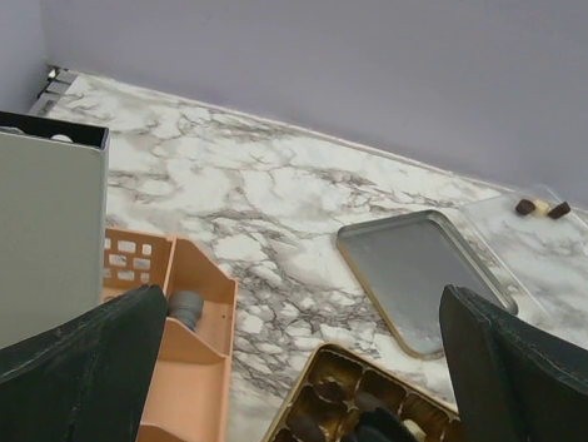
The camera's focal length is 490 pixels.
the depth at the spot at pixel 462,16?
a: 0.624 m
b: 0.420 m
a
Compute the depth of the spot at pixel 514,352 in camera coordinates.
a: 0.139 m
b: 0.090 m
b
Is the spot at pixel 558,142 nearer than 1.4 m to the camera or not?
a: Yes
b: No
a
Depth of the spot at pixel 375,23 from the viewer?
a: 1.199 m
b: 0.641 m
b
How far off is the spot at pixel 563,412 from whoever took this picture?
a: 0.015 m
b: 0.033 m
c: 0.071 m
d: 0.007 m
c
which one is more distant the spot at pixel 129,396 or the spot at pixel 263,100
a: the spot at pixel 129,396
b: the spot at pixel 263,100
b
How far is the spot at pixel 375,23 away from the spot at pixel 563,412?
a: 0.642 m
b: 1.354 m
a
